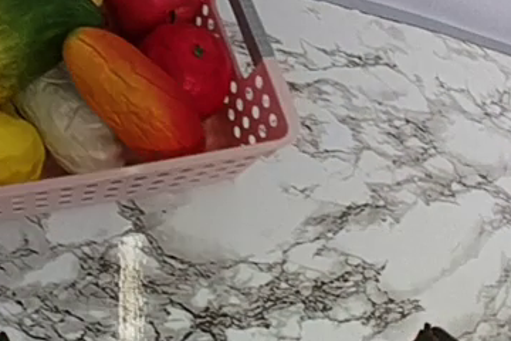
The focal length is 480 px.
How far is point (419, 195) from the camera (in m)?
0.420
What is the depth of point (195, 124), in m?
0.282
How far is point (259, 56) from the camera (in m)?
0.324
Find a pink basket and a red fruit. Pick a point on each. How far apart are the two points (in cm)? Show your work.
Pink basket: pixel (254, 122), depth ≈ 33.5 cm
Red fruit: pixel (189, 51), depth ≈ 32.0 cm
Difference in the image plane ≈ 6.6 cm
Depth difference = 33.5 − 32.0 = 1.5 cm
Total distance = √(difference in the image plane² + depth difference²) = √(6.6² + 1.5²) = 6.8 cm
